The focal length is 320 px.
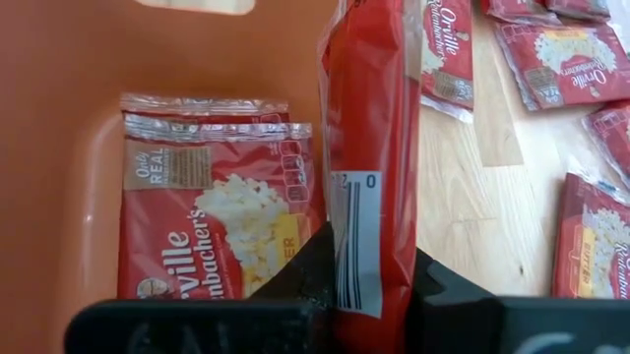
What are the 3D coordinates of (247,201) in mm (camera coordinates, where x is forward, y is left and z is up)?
(179, 38, -12)

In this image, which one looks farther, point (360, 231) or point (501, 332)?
point (360, 231)

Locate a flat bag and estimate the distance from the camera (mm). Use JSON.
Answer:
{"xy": [213, 221], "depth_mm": 170}

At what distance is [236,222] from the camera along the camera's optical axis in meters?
0.17

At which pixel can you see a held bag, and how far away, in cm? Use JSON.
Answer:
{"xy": [372, 147], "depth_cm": 5.8}

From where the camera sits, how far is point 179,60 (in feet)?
0.61

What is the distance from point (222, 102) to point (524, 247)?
27.0 centimetres

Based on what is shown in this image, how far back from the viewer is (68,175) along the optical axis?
7.29 inches

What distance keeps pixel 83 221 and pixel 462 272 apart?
26.5 centimetres

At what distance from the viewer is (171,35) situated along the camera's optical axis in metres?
0.17

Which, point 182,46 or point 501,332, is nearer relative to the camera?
point 501,332

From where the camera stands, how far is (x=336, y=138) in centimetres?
6.3

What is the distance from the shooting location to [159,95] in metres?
0.20

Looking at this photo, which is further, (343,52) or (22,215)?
(22,215)

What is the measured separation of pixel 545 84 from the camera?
307mm

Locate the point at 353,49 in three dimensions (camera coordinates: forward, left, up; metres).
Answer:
(0.062, -0.007, 0.025)

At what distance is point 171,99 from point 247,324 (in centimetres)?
19.5

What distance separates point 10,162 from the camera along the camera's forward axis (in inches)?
5.92

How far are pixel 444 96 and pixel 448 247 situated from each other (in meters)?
0.13
